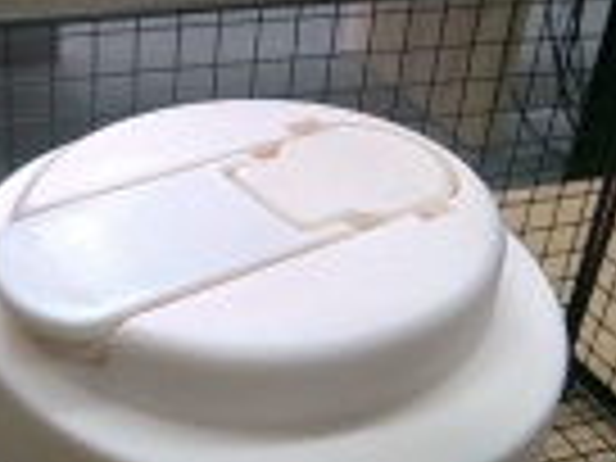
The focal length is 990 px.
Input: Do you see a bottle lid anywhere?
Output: yes
